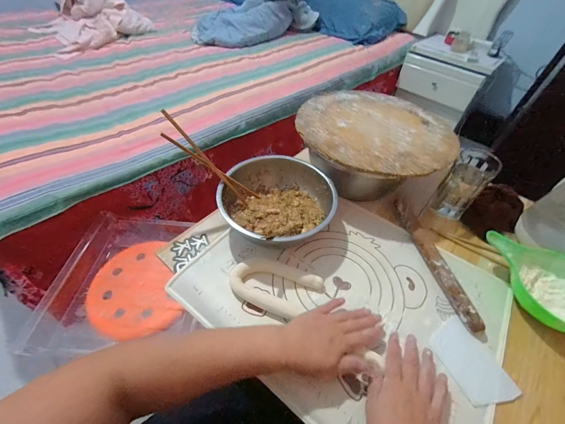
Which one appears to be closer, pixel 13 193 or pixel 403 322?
pixel 403 322

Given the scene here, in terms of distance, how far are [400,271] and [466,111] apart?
1519 mm

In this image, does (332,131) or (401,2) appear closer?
(332,131)

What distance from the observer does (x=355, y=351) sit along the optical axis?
0.371 meters

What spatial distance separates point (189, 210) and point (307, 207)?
1.817 ft

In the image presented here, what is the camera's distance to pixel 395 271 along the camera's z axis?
0.496 m

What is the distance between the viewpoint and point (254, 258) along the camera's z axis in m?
0.497

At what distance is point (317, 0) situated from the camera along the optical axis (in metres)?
1.658

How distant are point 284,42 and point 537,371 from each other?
5.333 feet

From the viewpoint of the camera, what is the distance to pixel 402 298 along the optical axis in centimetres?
46.1

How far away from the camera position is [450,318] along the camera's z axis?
0.437 meters

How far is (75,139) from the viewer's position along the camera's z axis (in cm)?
74.3

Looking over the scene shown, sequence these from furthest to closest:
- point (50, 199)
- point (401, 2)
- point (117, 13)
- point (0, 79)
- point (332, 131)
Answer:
point (401, 2), point (117, 13), point (0, 79), point (50, 199), point (332, 131)

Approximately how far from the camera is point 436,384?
1.165 ft

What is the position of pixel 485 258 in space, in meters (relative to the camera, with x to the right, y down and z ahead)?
(0.413, 0.094, 0.530)

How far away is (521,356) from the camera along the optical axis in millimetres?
413

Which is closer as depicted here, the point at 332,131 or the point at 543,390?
the point at 543,390

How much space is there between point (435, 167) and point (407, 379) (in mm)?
373

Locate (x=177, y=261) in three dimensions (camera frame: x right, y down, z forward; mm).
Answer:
(-197, 93, 489)

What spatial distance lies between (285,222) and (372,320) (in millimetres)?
231

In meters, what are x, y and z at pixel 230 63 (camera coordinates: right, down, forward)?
(-0.240, -0.691, 1.208)

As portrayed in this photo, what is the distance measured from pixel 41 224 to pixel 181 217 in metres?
0.377

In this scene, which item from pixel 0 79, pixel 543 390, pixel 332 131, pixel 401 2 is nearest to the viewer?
pixel 543 390
